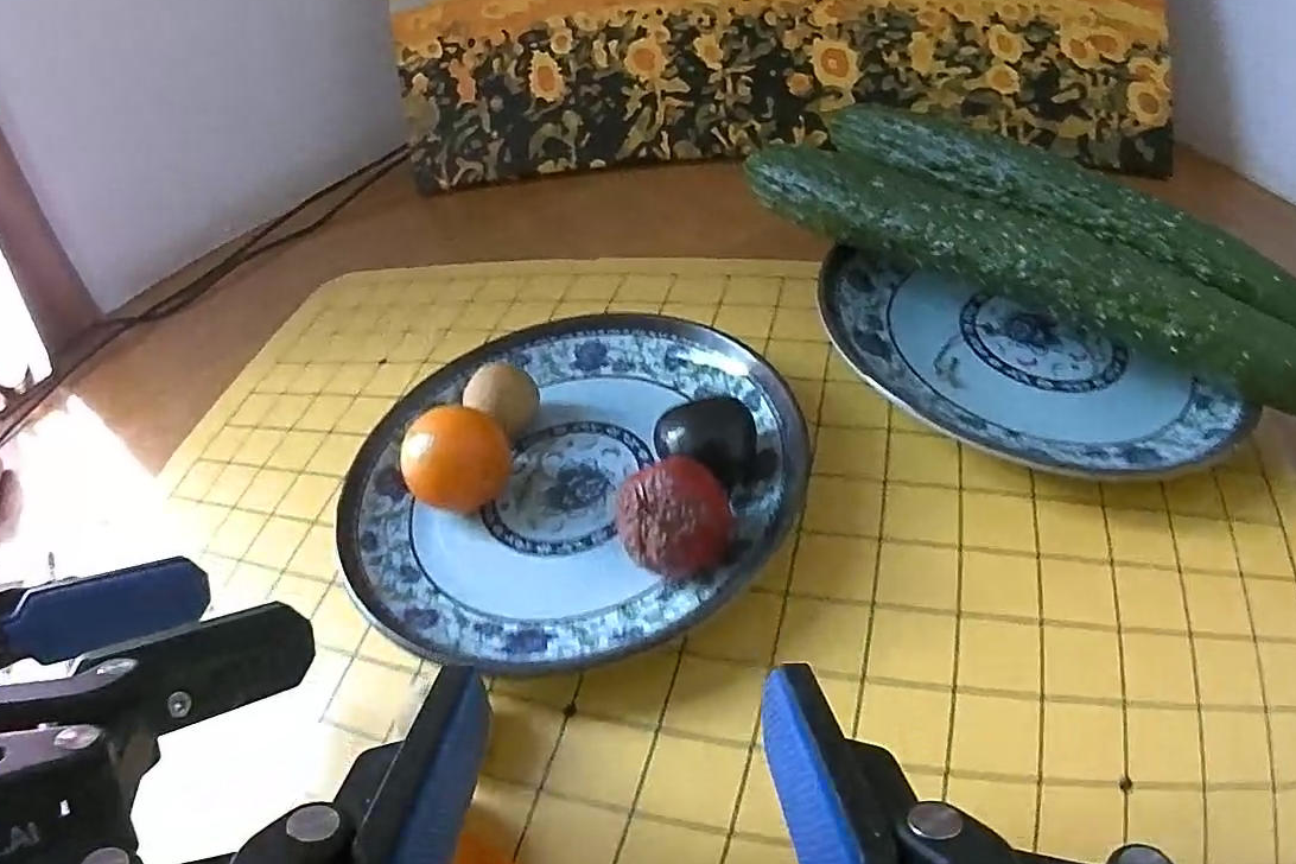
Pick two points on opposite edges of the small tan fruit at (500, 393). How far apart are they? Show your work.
Actual span ≈ 2.5 cm
Edges: (474, 373), (533, 419)
Span in the image = √((533 - 474)² + (419 - 373)²) = 75 px
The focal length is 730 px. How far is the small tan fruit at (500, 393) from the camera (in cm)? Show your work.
Distance from the camera = focal length × actual span / span in the image = 730 × 2.5 / 75 = 24.3 cm
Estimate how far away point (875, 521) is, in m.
0.203
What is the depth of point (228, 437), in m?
0.295
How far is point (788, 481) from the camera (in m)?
0.200
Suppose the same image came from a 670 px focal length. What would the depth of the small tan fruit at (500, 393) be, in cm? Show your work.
Distance from the camera = focal length × actual span / span in the image = 670 × 2.5 / 75 = 22.3 cm
